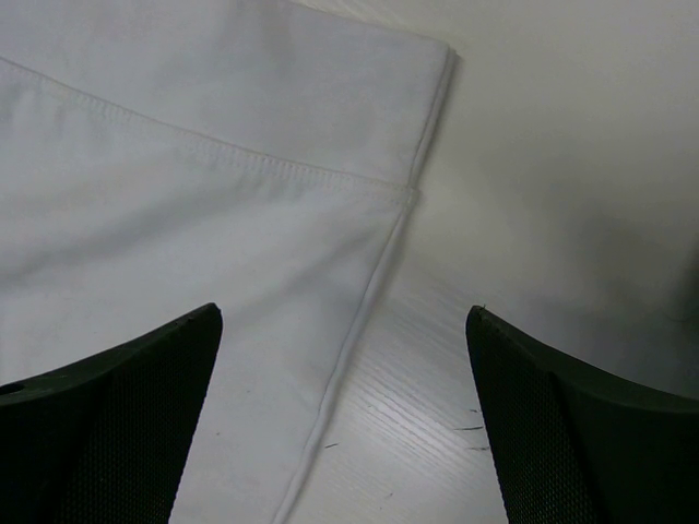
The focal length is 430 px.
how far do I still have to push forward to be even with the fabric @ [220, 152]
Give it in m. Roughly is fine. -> It's 0.09 m.
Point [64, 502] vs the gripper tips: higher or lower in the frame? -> In the frame, point [64, 502] appears lower than the gripper tips.
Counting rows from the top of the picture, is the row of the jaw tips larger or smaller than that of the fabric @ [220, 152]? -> The row number is larger for the jaw tips.
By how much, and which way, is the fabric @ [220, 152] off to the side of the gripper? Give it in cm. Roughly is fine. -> Best guess: 6 cm left.
